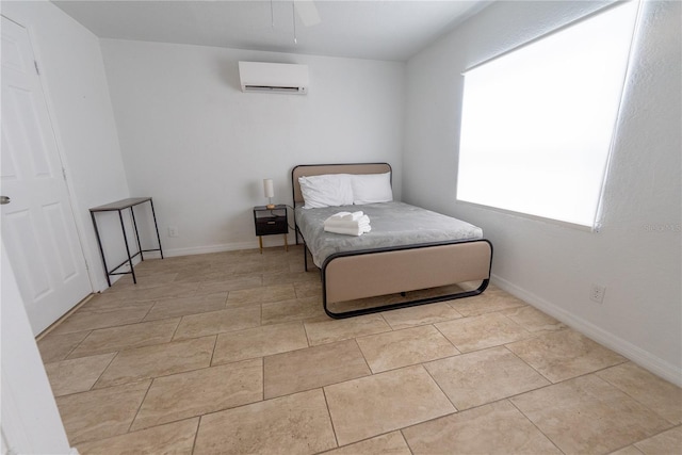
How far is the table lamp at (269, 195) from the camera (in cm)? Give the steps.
Endpoints: (267, 178), (270, 209)
Physical span ≈ 37.9 cm
Span in pixels = sqrt((270 - 267)^2 + (209 - 178)^2) = 31 px
Focal length ≈ 270 px
Depth = focal length * physical span / span in pixels = 270 * 37.9 / 31 = 330.1 cm
